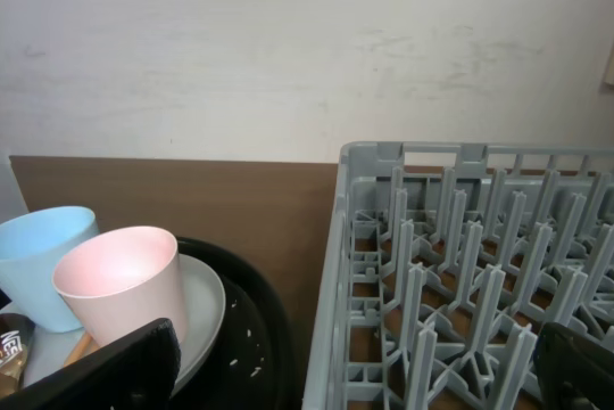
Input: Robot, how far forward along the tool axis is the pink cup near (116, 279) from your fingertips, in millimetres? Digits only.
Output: 159
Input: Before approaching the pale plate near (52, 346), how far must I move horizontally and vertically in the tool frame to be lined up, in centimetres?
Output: left 23.5 and down 14.9
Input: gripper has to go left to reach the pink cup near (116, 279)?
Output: yep
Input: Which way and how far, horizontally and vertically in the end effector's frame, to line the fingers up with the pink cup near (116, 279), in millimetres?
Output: left 182 and down 99
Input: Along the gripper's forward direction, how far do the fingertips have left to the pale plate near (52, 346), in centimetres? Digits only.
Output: 14.0
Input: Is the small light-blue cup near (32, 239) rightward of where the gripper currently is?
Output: nope
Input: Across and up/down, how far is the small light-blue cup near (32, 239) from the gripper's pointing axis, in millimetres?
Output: left 265 and down 81
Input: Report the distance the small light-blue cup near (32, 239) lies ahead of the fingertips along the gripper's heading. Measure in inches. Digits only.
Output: 7.4
